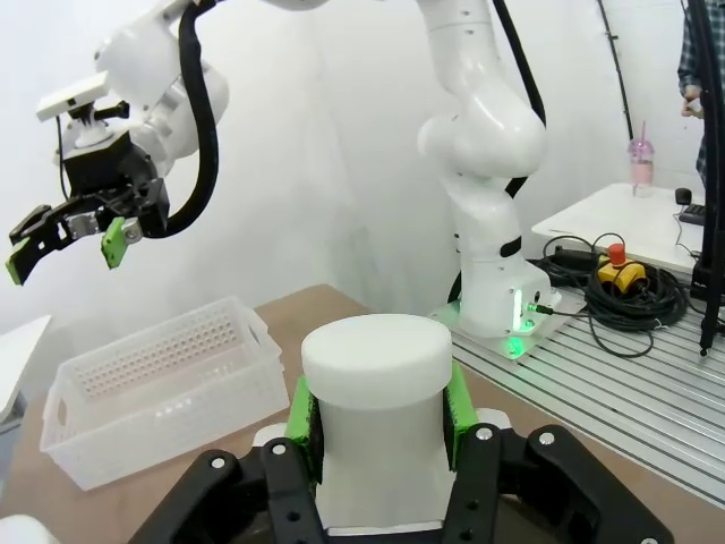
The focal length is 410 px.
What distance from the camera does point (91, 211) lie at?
0.914 ft

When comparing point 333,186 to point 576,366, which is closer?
point 576,366

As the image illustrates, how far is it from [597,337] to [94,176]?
2.488ft

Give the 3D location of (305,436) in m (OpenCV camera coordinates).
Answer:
(-0.016, 0.045, 0.110)

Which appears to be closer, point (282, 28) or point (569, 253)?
point (569, 253)

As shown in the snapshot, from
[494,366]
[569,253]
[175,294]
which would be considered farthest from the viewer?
[175,294]

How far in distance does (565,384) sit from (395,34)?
1.394 meters

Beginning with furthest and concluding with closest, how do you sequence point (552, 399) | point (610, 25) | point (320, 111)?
point (610, 25), point (320, 111), point (552, 399)

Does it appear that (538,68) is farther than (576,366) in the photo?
Yes

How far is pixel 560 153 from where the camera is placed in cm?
198.4

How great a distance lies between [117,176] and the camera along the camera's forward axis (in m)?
0.306

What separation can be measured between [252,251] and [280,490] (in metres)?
1.311

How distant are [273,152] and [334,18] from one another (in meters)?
0.548

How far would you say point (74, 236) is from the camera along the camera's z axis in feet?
0.921

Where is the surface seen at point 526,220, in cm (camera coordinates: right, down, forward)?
(81.9, -28.3, 191.6)

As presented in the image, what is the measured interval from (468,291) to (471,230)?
0.384 feet

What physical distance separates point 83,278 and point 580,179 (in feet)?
8.055

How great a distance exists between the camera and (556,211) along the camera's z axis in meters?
2.053

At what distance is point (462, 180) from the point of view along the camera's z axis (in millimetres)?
653

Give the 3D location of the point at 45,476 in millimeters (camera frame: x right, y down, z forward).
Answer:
(-377, 238, 343)

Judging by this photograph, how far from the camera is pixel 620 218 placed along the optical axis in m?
0.969

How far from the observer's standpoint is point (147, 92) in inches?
14.57

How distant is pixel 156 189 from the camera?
291 mm
